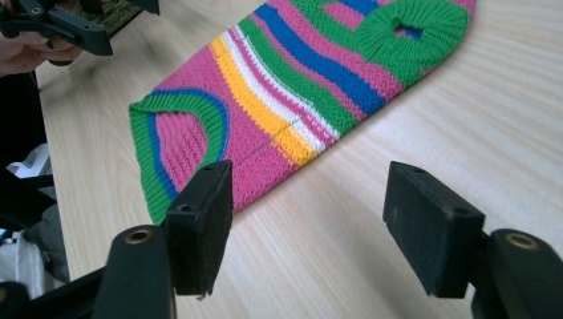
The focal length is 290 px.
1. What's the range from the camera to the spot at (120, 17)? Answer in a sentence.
It's about 0.361 m away.
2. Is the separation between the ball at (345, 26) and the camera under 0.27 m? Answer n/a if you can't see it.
n/a
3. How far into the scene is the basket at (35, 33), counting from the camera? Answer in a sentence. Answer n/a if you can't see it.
n/a
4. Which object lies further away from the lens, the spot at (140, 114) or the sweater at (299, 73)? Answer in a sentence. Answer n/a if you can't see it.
That's the spot at (140, 114).
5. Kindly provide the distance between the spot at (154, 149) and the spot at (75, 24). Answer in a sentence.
My estimate is 0.106 m.
